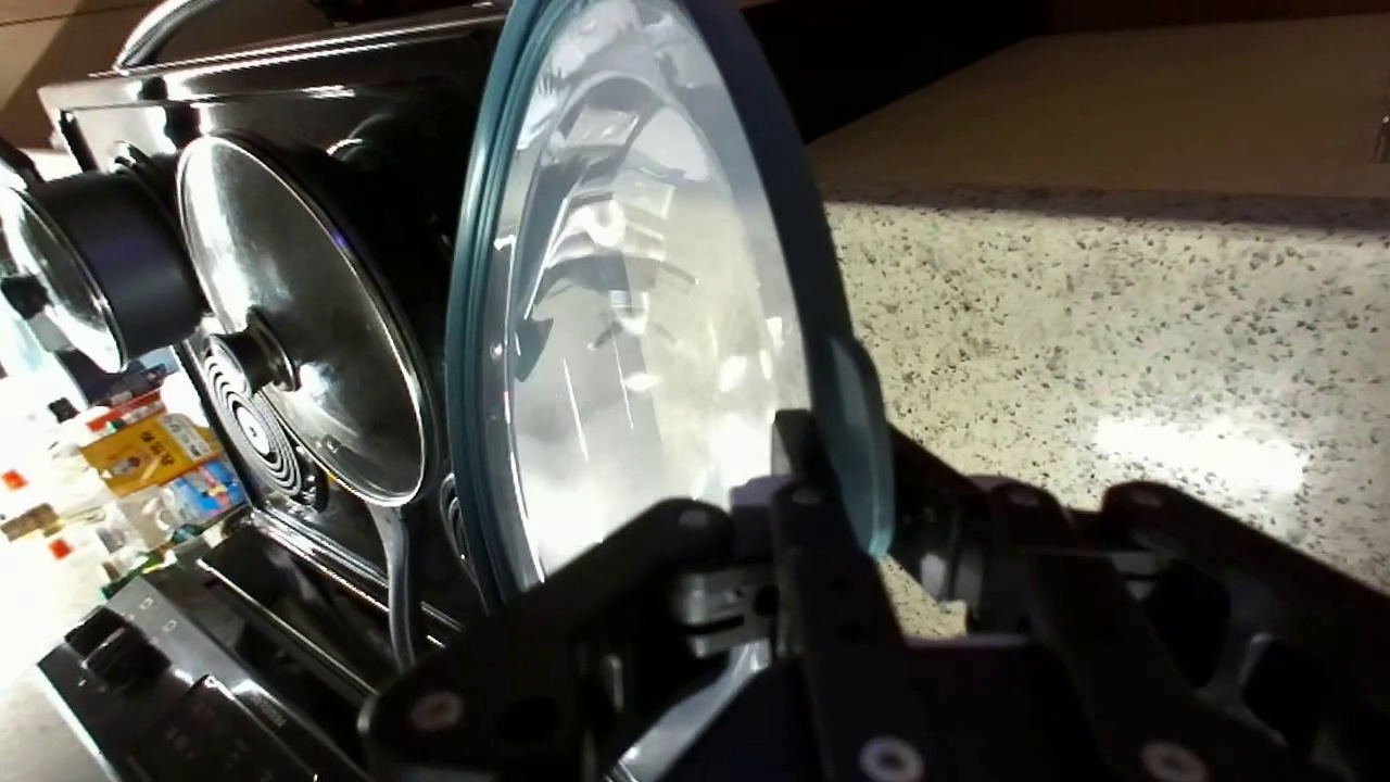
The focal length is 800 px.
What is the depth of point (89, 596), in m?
1.203
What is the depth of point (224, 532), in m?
1.103
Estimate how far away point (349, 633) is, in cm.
89.8
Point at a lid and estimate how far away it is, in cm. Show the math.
Position in the image: (316, 345)
Edges: (195, 140), (402, 502)
Apparent size = √((402 − 195)² + (502 − 140)²) = 417 px
True size ≈ 26.2 cm
Depth = focal length × true size ÷ apparent size = 800 × 26.2 ÷ 417 = 50.3 cm
